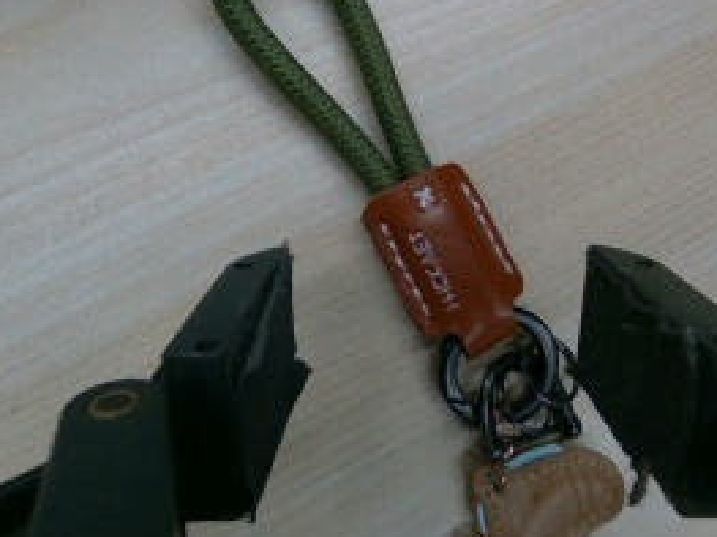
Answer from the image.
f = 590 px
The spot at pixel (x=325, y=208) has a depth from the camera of 13.1 cm.
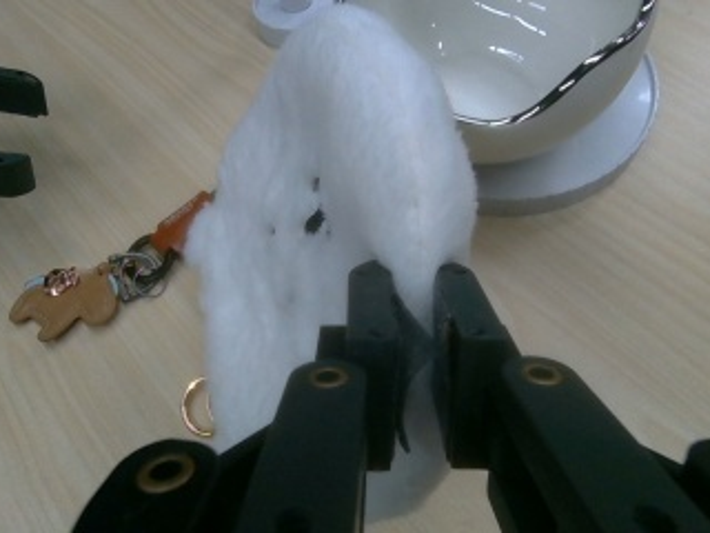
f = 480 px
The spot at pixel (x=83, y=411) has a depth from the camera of 22.6 cm.
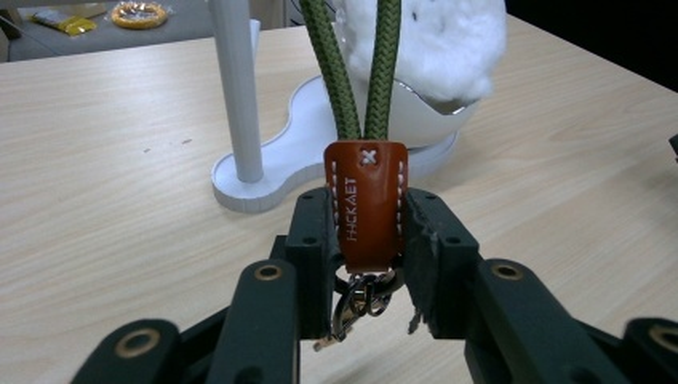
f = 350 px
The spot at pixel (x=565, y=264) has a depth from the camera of 25.6 cm.
